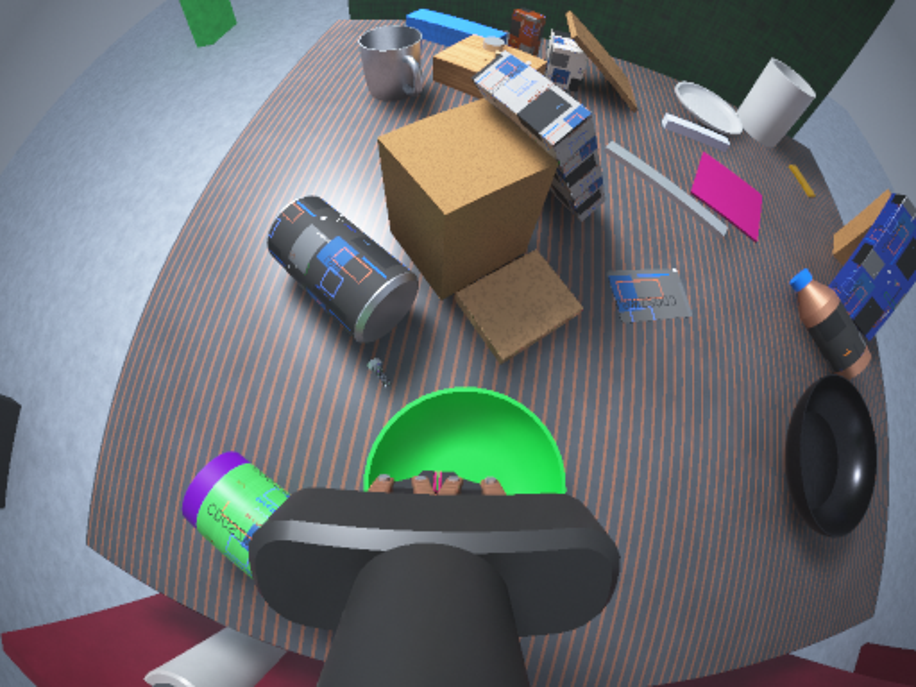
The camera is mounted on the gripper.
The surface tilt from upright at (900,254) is 35°.
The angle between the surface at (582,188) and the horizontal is 90°.
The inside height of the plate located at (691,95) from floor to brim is 1.3 cm.
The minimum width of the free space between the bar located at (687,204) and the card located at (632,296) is 9.3 cm.
